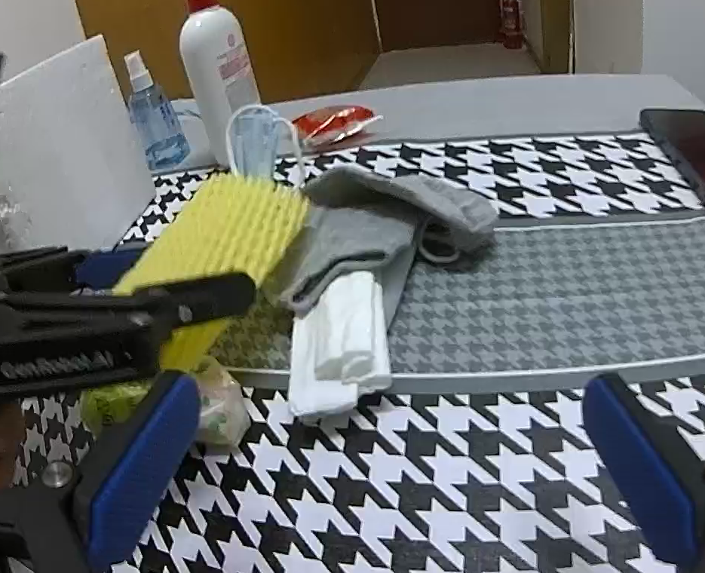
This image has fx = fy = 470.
Looking at this photo, is the spot at pixel 404,80 or the spot at pixel 400,47 farther from where the picture was taken? The spot at pixel 400,47
Looking at this photo, is the spot at pixel 626,351 or the spot at pixel 643,125 farther from where the picture was taken? The spot at pixel 643,125
Looking at this photo, is the spot at pixel 233,109 or the spot at pixel 556,9 farther from where the picture was taken? The spot at pixel 556,9
distance the spot at pixel 404,80 and the spot at pixel 400,47
Write numbers in words. Ninety centimetres
Has the spot at pixel 499,145 got more than 63 centimetres of space between it and the camera? Write 1 for yes and 0 for no. 0
If I drew a straight line from the spot at pixel 233,109 to the spot at pixel 626,351, how long would it be? Write numbers in words. Thirty-six centimetres
dist the spot at pixel 556,9 to the spot at pixel 643,125? Write numbers in words. Two hundred fifty centimetres
